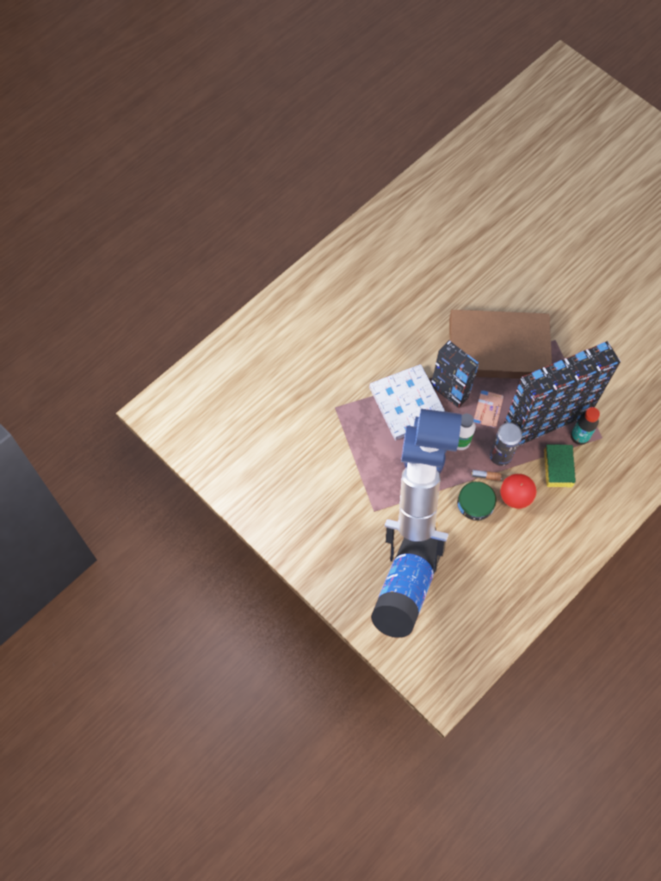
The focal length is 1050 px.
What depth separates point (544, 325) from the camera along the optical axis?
2516 millimetres

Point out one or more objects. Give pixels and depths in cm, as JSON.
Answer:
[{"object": "sponge", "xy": [559, 465], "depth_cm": 238.1}, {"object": "box", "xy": [404, 398], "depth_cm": 245.4}]

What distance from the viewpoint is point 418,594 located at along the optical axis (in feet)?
6.918

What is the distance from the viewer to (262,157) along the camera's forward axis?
358.5cm

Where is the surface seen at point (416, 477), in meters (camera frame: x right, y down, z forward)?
(0.164, 0.072, 2.020)

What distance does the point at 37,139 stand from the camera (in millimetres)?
3606

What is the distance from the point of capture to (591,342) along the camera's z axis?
254.5 cm

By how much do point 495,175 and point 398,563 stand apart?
3.728 feet

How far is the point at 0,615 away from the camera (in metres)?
2.779

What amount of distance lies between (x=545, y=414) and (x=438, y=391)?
0.283 meters

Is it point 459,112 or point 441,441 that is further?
point 459,112

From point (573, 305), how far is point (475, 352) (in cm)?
29.9

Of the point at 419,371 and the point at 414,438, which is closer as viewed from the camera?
the point at 414,438

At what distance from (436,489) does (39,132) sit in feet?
7.547

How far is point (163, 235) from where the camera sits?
3.458 m

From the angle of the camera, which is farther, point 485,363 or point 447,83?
point 447,83

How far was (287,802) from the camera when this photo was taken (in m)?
2.771

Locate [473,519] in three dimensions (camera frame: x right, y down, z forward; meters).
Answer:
(0.321, 0.176, 2.354)
